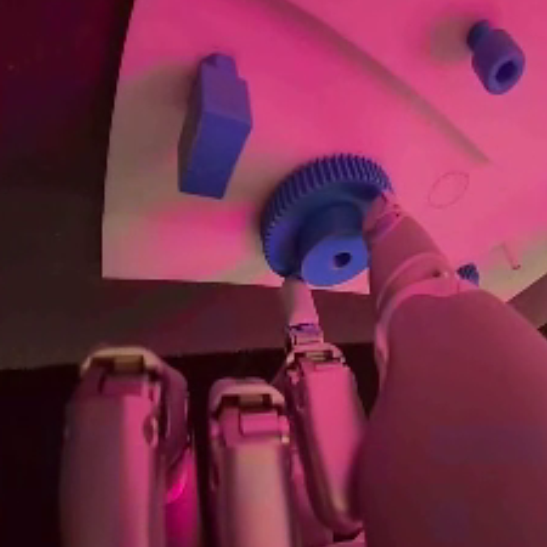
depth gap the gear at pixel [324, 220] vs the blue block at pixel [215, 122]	4.8 centimetres
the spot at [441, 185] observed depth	14.3 centimetres
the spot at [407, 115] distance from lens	11.0 centimetres
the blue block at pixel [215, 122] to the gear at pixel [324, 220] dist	5.9 centimetres
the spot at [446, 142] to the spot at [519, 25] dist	5.3 centimetres
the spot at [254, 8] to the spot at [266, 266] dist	10.5 centimetres
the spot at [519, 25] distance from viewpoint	7.1 centimetres
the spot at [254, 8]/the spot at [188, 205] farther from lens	the spot at [188, 205]
